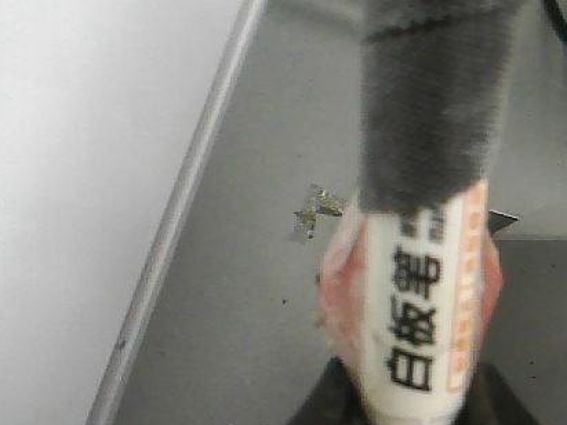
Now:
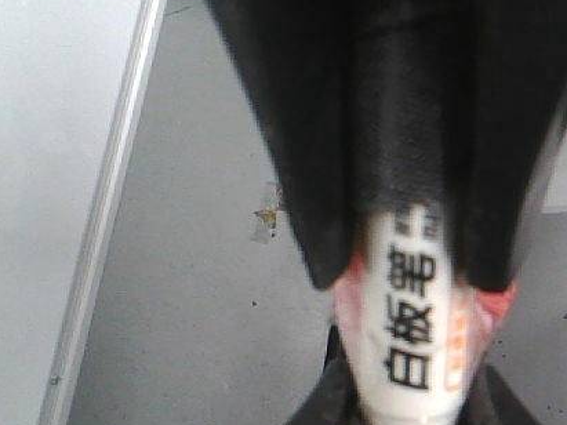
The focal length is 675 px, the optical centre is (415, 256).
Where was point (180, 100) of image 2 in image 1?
[236, 96]
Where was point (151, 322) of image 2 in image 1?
[183, 308]
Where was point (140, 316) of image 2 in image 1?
[173, 301]
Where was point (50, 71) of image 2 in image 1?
[162, 45]
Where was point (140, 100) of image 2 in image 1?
[234, 83]
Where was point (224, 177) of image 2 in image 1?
[269, 175]
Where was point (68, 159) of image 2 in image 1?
[166, 130]
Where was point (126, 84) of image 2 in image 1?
[224, 67]
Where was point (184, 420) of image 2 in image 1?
[203, 408]
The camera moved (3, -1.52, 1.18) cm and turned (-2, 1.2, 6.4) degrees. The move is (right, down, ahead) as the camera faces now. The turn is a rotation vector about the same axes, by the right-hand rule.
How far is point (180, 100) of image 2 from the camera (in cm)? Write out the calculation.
Same point in image 1: (236, 96)
Lens distortion: small
With the camera's turn undone = (236, 96) rotated by (2, -1.2, -6.4) degrees = (201, 92)
Disparity in x = 201 − 180 = 21 px
Pixels from centre = 201 − 415 = -214 px
Depth = (focal length × move right − pixels from centre × move ahead) ÷ disparity = (675 × 3 − (-214) × 1.18) ÷ 21 = (2025 − (-252.52)) ÷ 21 = 2277.52 ÷ 21 = 108.5 cm
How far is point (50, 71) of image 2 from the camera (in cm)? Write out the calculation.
Same point in image 1: (162, 45)
Lens distortion: small
With the camera's turn undone = (162, 45) rotated by (2, -1.2, -6.4) degrees = (119, 48)
Disparity in x = 119 − 50 = 69 px
Pixels from centre = 119 − 415 = -296 px
Depth = (focal length × move right − pixels from centre × move ahead) ÷ disparity = (675 × 3 − (-296) × 1.18) ÷ 69 = (2025 − (-349.28)) ÷ 69 = 2374.28 ÷ 69 = 34.4 cm
